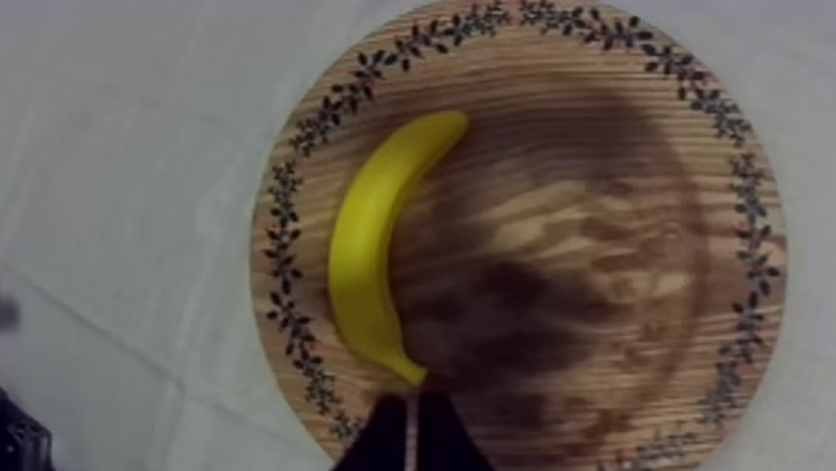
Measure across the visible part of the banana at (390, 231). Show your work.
True span ≈ 12.7 cm
Edge pixels: (369, 358), (409, 122)
Span in pixels = sqrt((409 - 369)^2 + (358 - 122)^2) = 239 px
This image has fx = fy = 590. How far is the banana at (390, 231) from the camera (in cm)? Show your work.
Depth = focal length * true span / span in pixels = 590 * 12.7 / 239 = 31.4 cm
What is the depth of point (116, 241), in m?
0.372
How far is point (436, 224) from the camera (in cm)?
32.4
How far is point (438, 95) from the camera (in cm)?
31.9
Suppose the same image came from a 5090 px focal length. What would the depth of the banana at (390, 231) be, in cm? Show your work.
Depth = focal length * true span / span in pixels = 5090 * 12.7 / 239 = 270.5 cm
